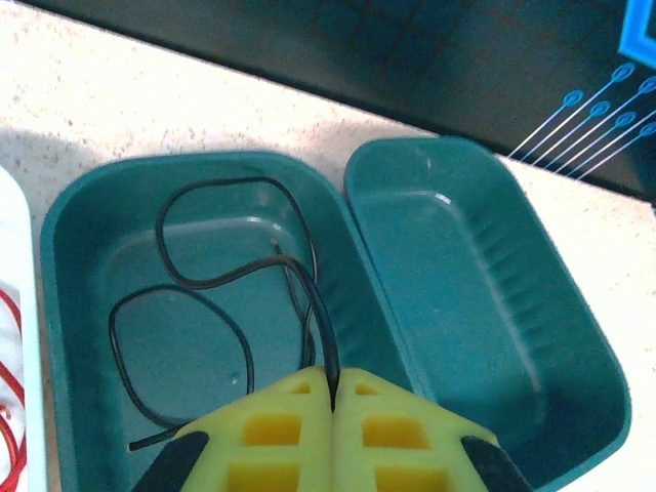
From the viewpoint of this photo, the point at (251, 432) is 7 cm away.
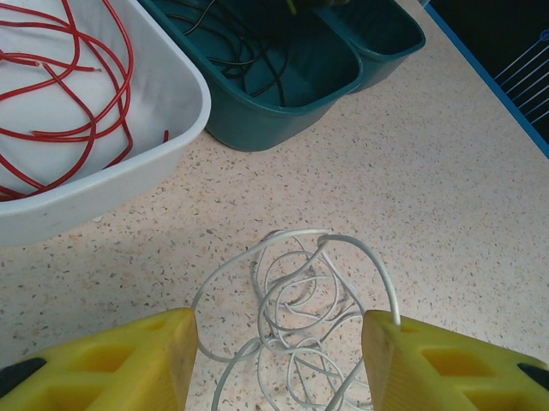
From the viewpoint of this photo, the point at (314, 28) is 33 cm away.
